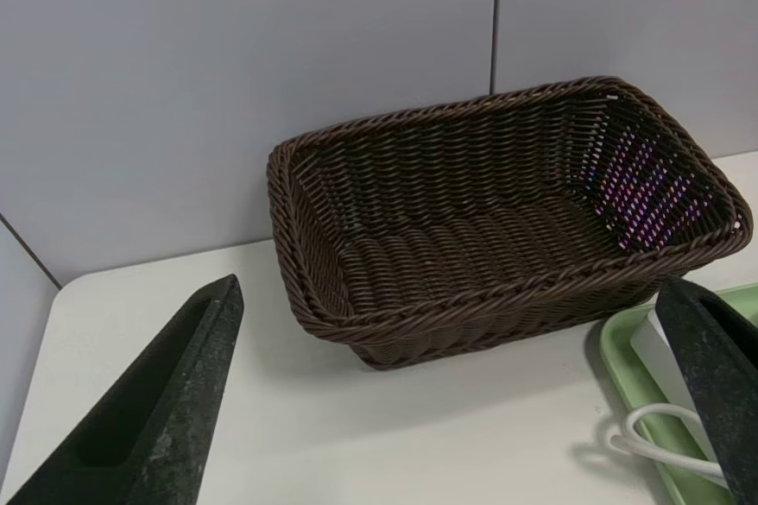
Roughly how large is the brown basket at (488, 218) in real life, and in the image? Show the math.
Physical size ≈ 29.7 cm
Edges: (280, 264), (720, 171)
Size in pixels = √((720 - 280)² + (264 - 171)²) = 450 px
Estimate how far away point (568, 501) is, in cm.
34.1
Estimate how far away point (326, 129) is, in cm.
43.0
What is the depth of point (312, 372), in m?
0.417
